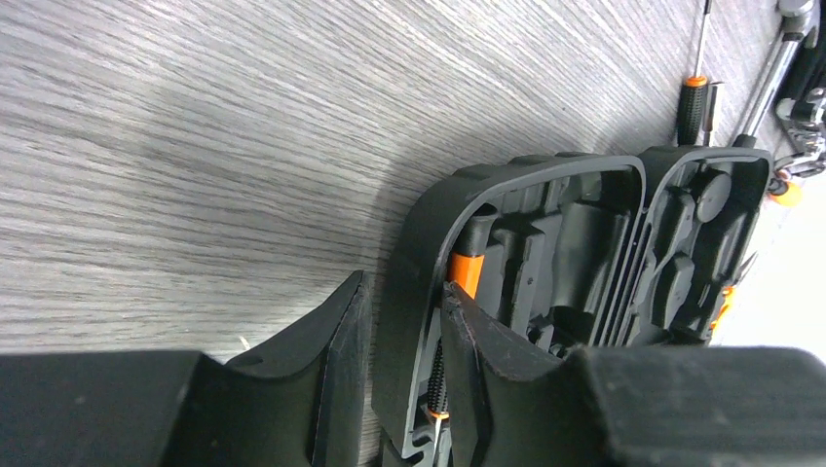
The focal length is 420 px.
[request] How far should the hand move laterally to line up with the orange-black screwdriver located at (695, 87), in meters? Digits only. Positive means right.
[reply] 0.182
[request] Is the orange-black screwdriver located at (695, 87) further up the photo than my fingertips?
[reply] yes
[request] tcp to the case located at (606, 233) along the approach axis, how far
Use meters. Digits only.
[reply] 0.048
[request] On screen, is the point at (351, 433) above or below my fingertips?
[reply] below
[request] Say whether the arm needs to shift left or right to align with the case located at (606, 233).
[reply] right
